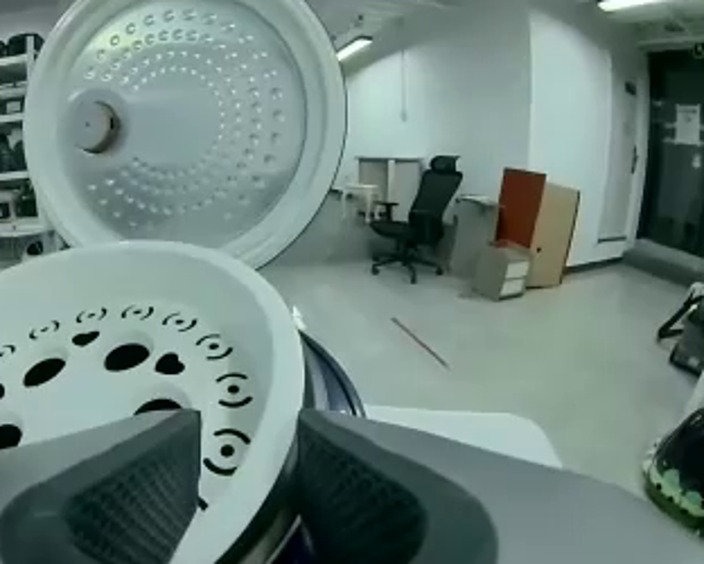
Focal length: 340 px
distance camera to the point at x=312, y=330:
213.6 cm
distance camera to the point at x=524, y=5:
236.4 cm
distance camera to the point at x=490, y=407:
160.7 cm
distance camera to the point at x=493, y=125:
299.1 cm
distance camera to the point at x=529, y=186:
274.8 cm
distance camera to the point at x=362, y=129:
465.7 cm
